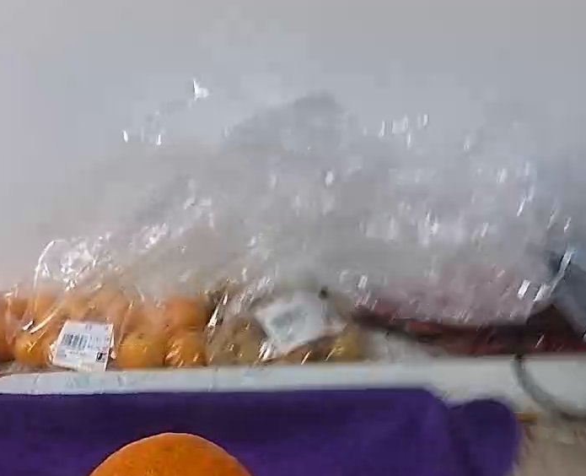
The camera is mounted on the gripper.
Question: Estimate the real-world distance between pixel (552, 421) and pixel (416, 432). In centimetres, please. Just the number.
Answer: 11.4

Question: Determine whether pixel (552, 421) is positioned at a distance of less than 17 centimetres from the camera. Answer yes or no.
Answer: no

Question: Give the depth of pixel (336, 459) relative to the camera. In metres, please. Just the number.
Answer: 0.254

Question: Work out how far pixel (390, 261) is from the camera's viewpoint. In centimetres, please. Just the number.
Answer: 35.3

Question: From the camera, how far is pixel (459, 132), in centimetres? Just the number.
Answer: 35.9

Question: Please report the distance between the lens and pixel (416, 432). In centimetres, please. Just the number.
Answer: 24.6

